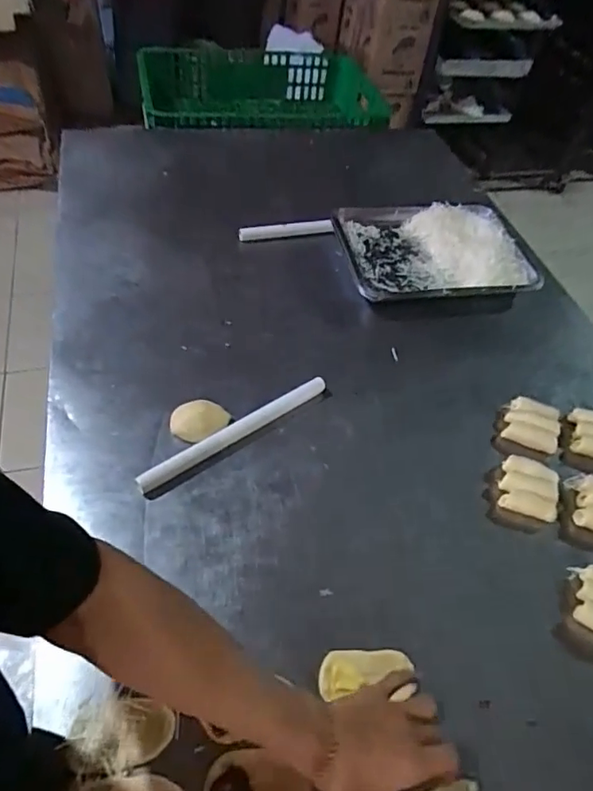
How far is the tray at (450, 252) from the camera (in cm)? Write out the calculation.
Edge pixels: (332, 215), (543, 282)
Physical span ≈ 40.8 cm
Span in the image = √((543 − 332)² + (282 − 215)²) = 221 px
Focal length ≈ 540 px
Depth = focal length × physical span ÷ span in the image = 540 × 40.8 ÷ 221 = 99.7 cm
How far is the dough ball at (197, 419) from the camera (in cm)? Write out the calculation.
Edge pixels: (171, 433), (221, 406)
Physical span ≈ 7.5 cm
Span in the image = √((221 − 171)² + (433 − 406)²) = 57 px
Depth = focal length × physical span ÷ span in the image = 540 × 7.5 ÷ 57 = 71.1 cm
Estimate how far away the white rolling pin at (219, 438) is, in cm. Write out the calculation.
Edge pixels: (138, 489), (323, 379)
Physical span ≈ 28.3 cm
Span in the image = √((323 − 138)² + (489 − 379)²) = 215 px
Depth = focal length × physical span ÷ span in the image = 540 × 28.3 ÷ 215 = 71.1 cm
